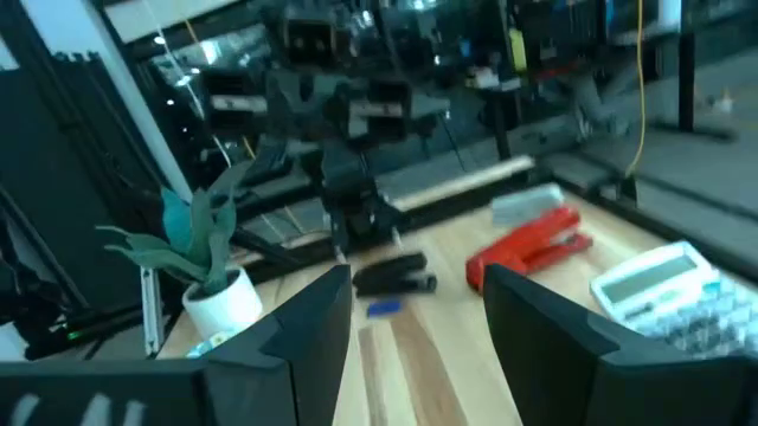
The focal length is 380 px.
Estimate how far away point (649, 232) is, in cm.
50.1
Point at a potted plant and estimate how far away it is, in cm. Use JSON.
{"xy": [219, 299], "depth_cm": 54.3}
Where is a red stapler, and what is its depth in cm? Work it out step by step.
Position in the image: (546, 240)
Opposite edges: (467, 275), (577, 225)
Size in the image = sqrt((577 - 467)^2 + (275 - 225)^2) = 121 px
Physical size: about 16.1 cm
Distance from the camera = focal length * physical size / size in the image = 380 * 16.1 / 121 = 50.6 cm
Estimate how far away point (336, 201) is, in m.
0.70
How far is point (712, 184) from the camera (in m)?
2.10
